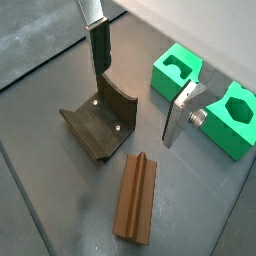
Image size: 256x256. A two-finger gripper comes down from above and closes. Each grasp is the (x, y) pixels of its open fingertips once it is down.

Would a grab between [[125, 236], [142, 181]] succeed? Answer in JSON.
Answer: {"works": false, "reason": "too_narrow"}

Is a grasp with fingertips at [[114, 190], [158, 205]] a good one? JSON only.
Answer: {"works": true}

